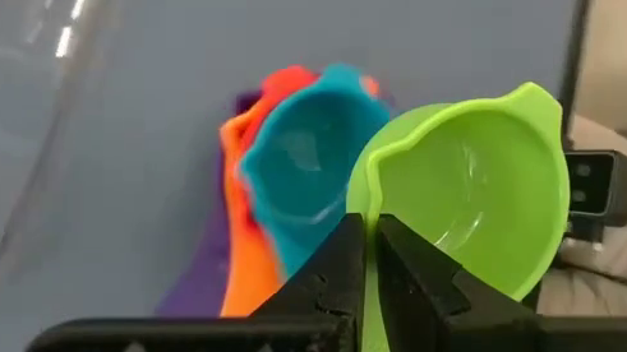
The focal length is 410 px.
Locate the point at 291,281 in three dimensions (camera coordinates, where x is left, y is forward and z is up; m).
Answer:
(0.004, 0.070, -0.018)

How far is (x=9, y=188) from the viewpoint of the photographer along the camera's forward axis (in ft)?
0.616

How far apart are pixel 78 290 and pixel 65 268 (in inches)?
0.47

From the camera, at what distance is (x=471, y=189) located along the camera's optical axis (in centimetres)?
14.3

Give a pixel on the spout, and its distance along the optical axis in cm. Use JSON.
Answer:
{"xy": [533, 98], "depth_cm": 11.9}

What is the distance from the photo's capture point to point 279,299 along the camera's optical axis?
0.064 m

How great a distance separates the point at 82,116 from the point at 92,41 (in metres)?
0.037

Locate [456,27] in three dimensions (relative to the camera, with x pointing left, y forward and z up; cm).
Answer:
(-10.3, 28.9, 10.7)

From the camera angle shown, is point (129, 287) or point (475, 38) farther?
point (475, 38)

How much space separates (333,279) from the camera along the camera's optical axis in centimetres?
7.0

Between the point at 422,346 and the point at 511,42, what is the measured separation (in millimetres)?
308

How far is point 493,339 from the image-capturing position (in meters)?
0.043

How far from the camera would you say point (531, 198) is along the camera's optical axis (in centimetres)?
13.2

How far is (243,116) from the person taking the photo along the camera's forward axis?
0.171 meters

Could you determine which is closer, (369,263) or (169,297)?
(369,263)

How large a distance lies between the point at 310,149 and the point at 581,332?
0.151 meters

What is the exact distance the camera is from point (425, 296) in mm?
64
